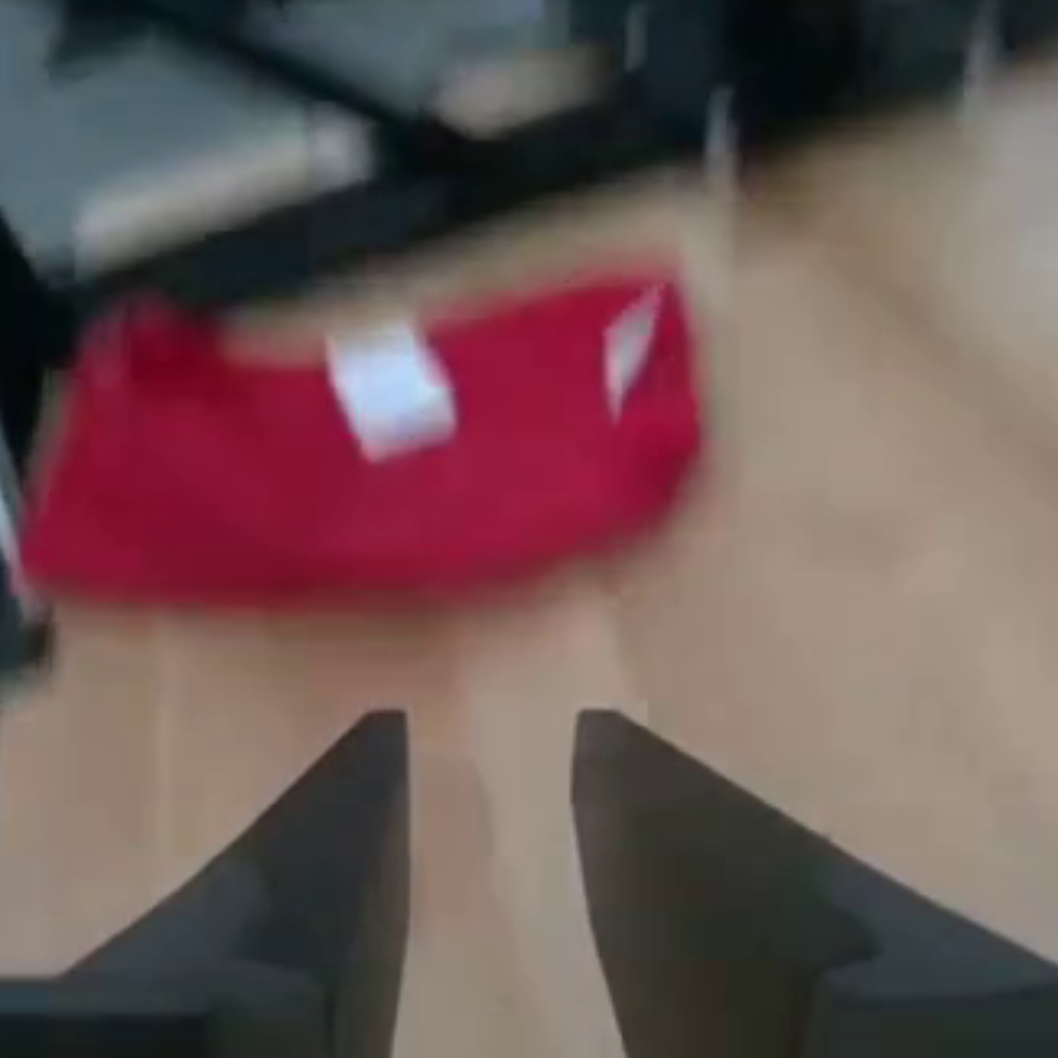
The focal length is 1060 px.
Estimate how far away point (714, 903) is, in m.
0.071
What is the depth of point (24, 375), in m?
0.452
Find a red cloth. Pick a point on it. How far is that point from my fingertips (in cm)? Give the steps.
Where the fingertips would meet: pixel (507, 742), depth ≈ 10.9 cm
Red cloth: pixel (213, 496), depth ≈ 30.6 cm
Ahead = object depth − fingertip depth = 30.6 − 10.9 = 19.7 cm
Right of the fingertips ≈ -6.6 cm
Down from the fingertips ≈ -3.8 cm
Total distance = √(ahead² + right² + down²) = √(19.7² + (-6.6)² + (-3.8)²) = 21.1 cm
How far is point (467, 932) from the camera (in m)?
0.251
